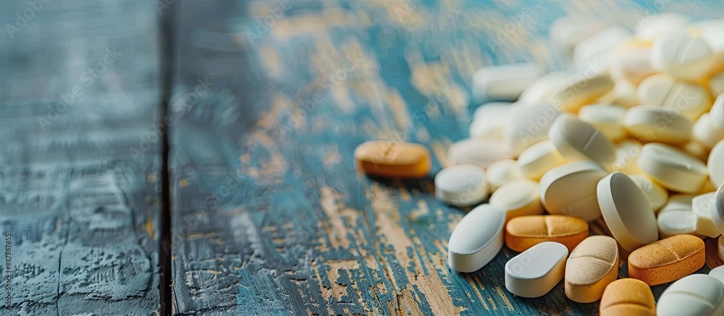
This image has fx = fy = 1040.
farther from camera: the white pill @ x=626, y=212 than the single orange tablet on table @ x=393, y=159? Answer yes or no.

no

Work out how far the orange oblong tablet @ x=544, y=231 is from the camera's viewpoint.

0.206 m from the camera.

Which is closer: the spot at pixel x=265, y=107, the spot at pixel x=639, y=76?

The spot at pixel x=639, y=76 is closer.

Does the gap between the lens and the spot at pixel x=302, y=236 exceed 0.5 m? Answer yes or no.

no

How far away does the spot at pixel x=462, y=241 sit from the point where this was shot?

Somewhere near 0.204 m.

